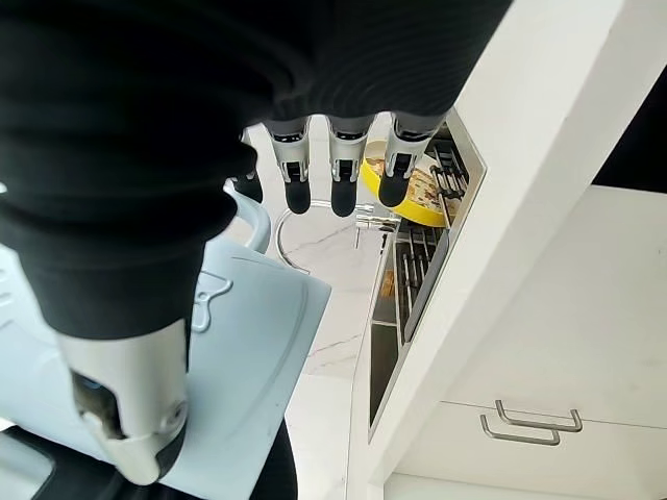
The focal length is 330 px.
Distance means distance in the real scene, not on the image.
Distance (the point at [278, 367], the point at [445, 386]) ... 394 mm
the point at [609, 61] distance to camera ... 179 mm
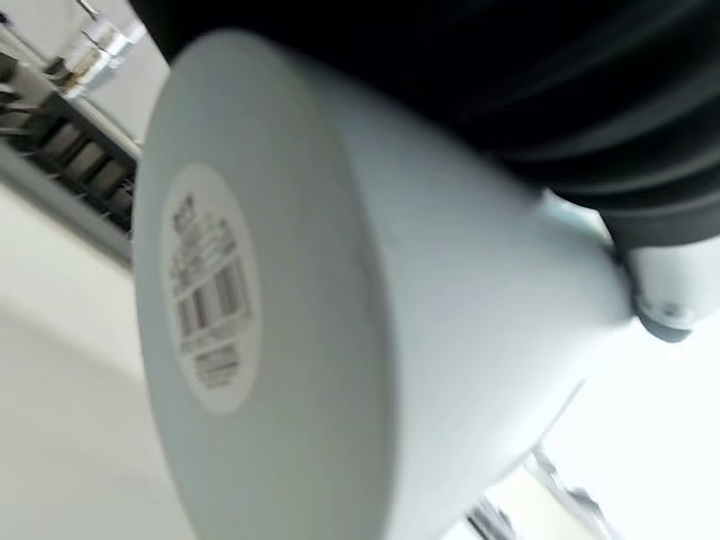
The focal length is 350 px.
Distance (the point at [590, 291], the point at [324, 295]) ... 63 mm
the point at [590, 291] distance to camera ... 80 mm
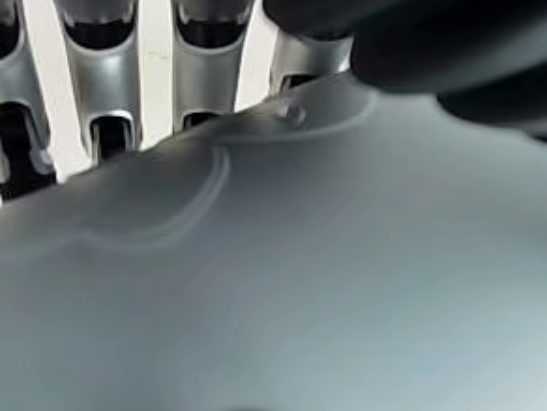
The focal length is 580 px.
Distance (the point at [8, 259], the point at [338, 261]) ... 44 mm
the point at [338, 261] distance to camera ... 84 mm
